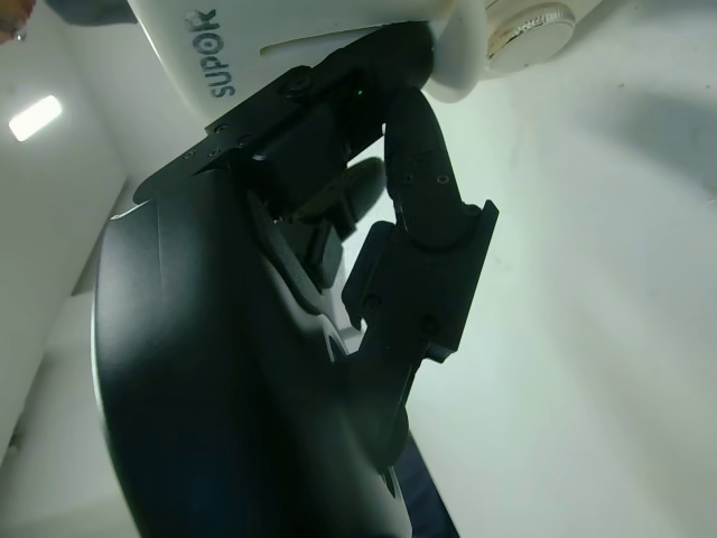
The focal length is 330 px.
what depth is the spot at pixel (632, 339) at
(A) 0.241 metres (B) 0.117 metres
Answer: (B)
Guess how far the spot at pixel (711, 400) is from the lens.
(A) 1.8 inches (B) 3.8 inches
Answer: (B)
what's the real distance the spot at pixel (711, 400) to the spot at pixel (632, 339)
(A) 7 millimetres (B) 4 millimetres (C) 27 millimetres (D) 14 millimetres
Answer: (C)
